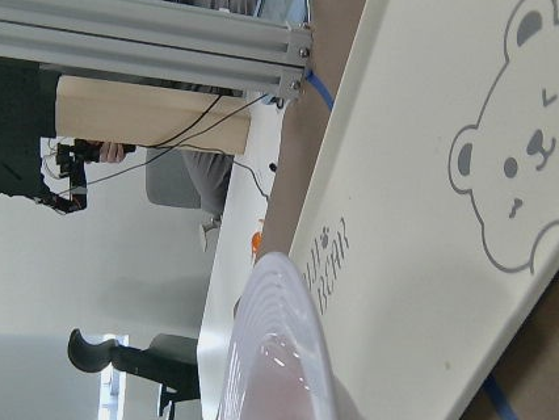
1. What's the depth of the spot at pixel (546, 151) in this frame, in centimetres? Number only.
26.1
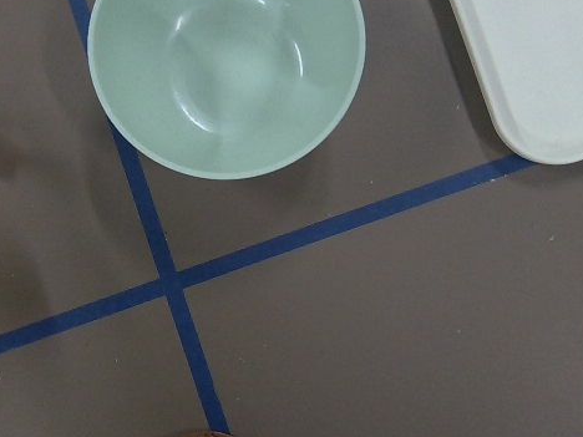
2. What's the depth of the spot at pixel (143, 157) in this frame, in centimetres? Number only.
32.6
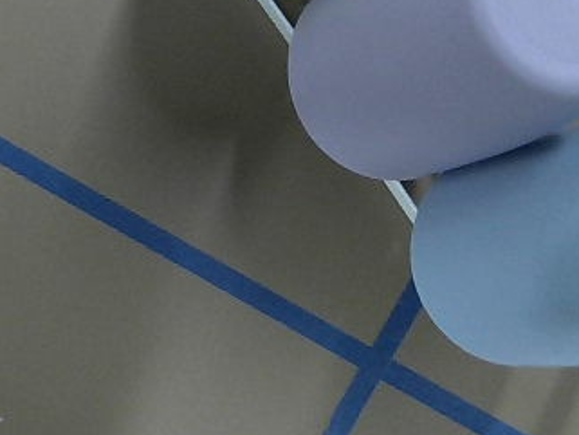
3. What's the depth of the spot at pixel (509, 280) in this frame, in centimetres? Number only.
24.6
